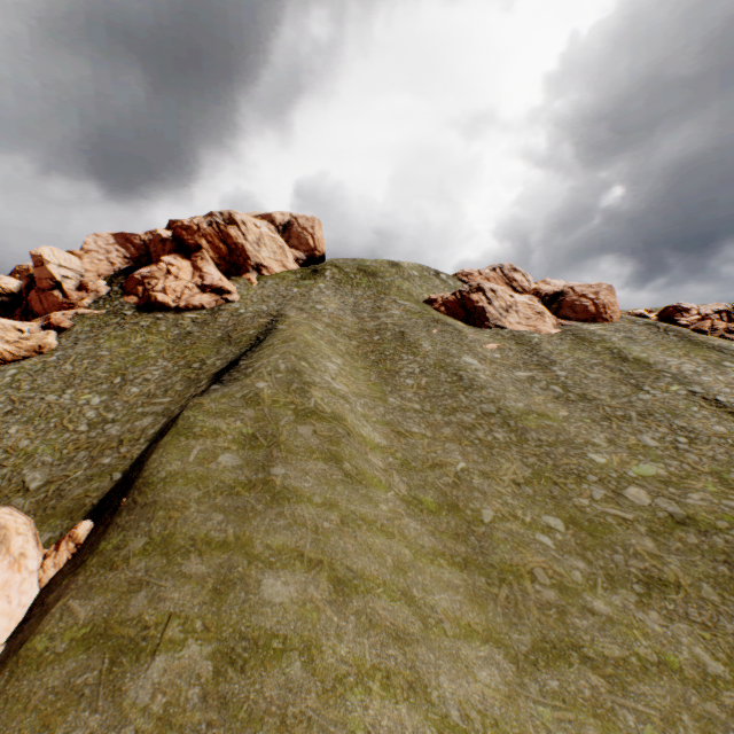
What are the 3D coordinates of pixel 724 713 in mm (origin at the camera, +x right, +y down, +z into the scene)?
(11628, 11292, 11945)

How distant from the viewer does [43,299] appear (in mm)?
48938

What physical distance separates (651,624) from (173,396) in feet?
110

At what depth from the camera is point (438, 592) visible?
14633mm

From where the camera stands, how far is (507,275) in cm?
7156

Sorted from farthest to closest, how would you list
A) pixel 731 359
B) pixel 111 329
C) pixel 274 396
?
pixel 111 329 > pixel 731 359 > pixel 274 396

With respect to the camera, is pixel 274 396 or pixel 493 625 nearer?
pixel 493 625

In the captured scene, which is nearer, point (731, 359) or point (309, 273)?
point (731, 359)

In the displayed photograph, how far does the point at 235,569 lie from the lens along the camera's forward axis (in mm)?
13047

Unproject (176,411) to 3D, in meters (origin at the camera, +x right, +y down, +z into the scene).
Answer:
(-14.97, 3.46, 28.77)

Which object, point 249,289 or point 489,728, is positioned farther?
point 249,289

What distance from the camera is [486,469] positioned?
74.9 feet

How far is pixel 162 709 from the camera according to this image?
9469 mm

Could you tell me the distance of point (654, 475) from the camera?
22.1 metres

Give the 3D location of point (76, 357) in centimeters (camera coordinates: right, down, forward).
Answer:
(-2995, -100, 3781)

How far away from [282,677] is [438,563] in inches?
319

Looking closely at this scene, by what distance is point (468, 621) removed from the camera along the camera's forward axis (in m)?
13.9

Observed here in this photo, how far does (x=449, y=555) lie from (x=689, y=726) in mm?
8755

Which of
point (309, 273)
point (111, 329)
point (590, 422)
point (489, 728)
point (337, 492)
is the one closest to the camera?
point (489, 728)

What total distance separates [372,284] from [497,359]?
2759 centimetres

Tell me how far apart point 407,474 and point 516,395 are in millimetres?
14434

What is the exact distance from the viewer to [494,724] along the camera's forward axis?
423 inches

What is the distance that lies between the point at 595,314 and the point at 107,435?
2135 inches
